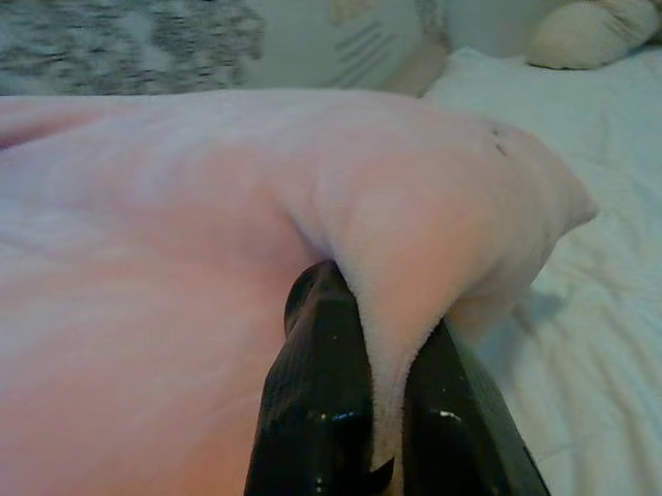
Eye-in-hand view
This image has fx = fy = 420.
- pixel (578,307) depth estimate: 355 mm
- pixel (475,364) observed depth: 61 mm
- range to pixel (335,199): 89 mm
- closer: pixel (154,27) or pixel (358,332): pixel (358,332)
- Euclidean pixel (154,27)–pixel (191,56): 41 mm
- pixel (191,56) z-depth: 388 mm
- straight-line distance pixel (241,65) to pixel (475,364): 454 mm
